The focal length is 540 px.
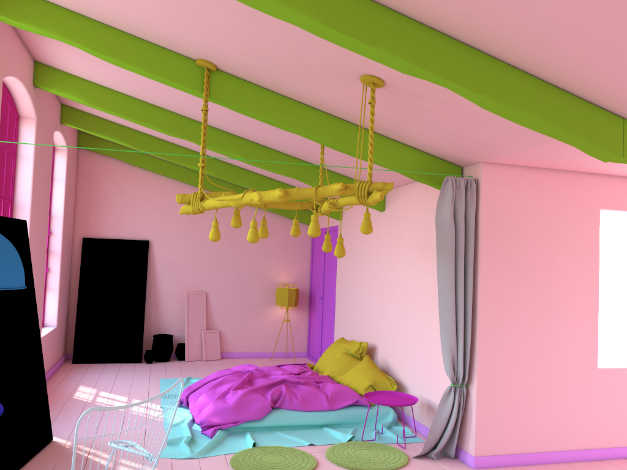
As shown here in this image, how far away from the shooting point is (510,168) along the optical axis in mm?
5360

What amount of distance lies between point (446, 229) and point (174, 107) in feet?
11.7

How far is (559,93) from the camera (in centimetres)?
350

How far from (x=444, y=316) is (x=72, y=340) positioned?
23.8ft

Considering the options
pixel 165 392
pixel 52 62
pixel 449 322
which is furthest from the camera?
pixel 52 62

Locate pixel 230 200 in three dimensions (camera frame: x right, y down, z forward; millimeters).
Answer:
(-685, -337, 4482)

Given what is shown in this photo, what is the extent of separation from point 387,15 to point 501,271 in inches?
118

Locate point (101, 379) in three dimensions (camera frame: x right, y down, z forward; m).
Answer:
(-3.23, 2.10, 8.28)

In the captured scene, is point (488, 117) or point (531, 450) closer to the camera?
point (488, 117)

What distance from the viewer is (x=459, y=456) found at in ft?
17.6

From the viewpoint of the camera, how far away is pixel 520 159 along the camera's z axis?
5.08 m

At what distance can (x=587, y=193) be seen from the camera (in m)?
5.60

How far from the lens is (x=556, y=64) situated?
3261 mm

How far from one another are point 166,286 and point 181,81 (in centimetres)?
608

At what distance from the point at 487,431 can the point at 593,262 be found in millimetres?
2052

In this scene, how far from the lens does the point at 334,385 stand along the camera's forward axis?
6.64 meters

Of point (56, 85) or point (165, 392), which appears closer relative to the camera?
point (165, 392)

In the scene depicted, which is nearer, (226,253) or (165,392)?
(165,392)

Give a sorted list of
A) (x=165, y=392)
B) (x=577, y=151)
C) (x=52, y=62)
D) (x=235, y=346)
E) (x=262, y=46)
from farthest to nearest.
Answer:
(x=235, y=346)
(x=52, y=62)
(x=577, y=151)
(x=262, y=46)
(x=165, y=392)

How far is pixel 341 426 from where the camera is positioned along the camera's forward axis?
6.31 meters

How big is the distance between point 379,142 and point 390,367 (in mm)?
3157

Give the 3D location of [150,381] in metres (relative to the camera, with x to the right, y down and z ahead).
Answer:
(-2.47, 2.13, 8.25)

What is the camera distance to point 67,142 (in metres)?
8.80
